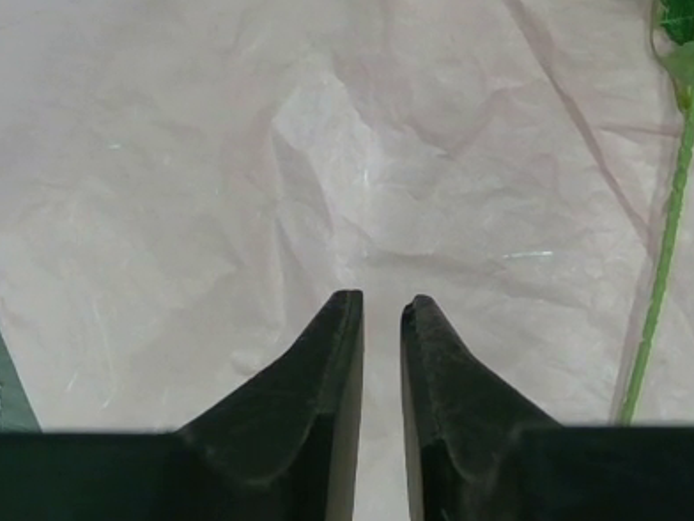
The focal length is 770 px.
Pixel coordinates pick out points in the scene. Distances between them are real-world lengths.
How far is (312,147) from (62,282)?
0.414ft

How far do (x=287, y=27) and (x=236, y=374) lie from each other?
0.512 feet

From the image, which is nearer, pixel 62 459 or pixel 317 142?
pixel 62 459

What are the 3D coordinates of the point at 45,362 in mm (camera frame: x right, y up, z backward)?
(-132, -44, -348)

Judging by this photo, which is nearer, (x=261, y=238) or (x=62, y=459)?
(x=62, y=459)

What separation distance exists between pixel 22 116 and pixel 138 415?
5.73 inches

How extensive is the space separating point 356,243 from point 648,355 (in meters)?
0.136

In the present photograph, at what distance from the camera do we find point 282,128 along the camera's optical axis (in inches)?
13.44

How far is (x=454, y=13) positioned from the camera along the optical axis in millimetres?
341

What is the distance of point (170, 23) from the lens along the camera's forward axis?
35.0 centimetres

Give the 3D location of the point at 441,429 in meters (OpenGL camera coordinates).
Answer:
(0.010, -0.018, -0.082)

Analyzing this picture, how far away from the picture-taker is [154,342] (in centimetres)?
34.4

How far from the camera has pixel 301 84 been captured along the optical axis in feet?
1.119

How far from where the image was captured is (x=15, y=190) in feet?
1.156

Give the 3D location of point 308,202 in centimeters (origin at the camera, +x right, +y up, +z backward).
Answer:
(-1.6, 2.6, -34.0)

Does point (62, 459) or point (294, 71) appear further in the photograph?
point (294, 71)

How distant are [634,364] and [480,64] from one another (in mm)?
149

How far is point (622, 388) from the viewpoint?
1.082ft

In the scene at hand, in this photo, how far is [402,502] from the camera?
334 millimetres

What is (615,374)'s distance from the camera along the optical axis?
0.330 metres

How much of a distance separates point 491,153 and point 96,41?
18.8 centimetres
